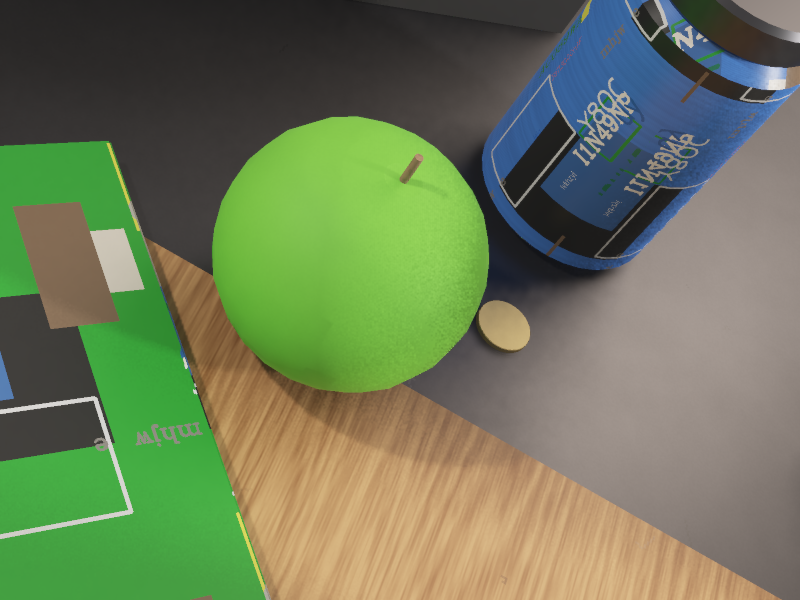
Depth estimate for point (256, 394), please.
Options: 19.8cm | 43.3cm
43.3cm
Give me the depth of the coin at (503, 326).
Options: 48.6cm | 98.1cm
48.6cm
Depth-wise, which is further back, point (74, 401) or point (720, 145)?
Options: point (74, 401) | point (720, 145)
point (720, 145)
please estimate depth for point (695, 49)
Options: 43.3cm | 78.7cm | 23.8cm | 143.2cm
43.3cm
